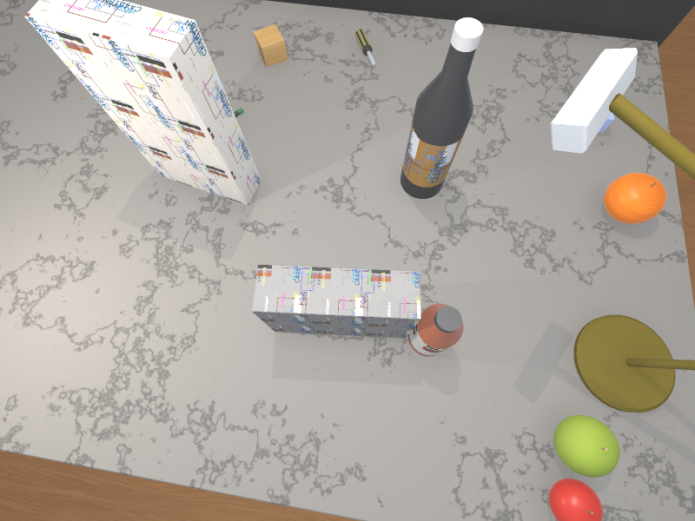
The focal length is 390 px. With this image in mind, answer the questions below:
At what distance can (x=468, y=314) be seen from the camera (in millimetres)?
609

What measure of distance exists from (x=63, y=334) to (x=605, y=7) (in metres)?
1.130

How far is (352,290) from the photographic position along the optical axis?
470mm

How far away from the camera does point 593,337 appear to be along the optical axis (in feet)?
1.892

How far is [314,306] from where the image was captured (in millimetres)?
464

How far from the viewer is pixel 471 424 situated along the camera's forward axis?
1.821ft

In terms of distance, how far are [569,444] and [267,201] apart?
22.60 inches

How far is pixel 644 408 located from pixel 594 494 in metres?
0.148

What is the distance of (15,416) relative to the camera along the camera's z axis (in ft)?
1.860

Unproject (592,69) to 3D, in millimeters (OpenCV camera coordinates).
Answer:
(190, -148, 300)

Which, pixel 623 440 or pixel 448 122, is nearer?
pixel 448 122

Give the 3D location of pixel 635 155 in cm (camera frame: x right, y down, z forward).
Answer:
(52.2, -19.0, 70.3)

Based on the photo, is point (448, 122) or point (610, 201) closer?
point (448, 122)

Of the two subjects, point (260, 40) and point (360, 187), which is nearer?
point (360, 187)

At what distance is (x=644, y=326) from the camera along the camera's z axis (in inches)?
22.87

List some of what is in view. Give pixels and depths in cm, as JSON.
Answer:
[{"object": "bottle", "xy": [436, 330], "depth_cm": 47.6}, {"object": "screwdriver", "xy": [365, 44], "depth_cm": 77.6}, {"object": "box", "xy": [338, 300], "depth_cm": 46.6}, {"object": "cube", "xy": [271, 45], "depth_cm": 74.7}]

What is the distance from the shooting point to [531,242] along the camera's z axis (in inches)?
25.54

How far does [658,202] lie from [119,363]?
2.818 ft
